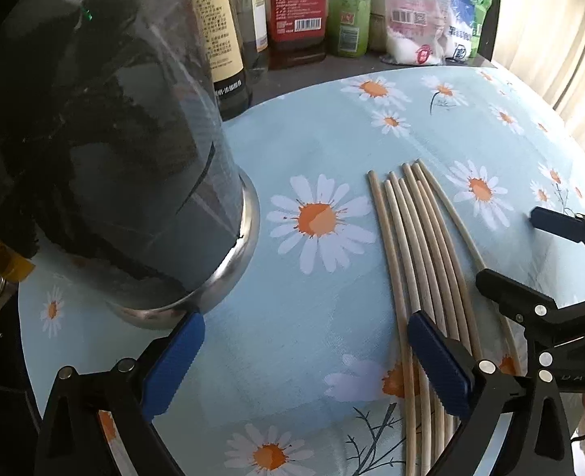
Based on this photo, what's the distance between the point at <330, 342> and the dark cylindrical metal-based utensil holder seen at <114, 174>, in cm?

10.8

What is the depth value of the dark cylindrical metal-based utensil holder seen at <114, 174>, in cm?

4.6

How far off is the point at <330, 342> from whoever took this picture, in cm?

11.0

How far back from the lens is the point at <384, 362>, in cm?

10.4

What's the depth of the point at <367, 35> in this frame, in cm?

22.1

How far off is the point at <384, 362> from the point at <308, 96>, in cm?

20.7

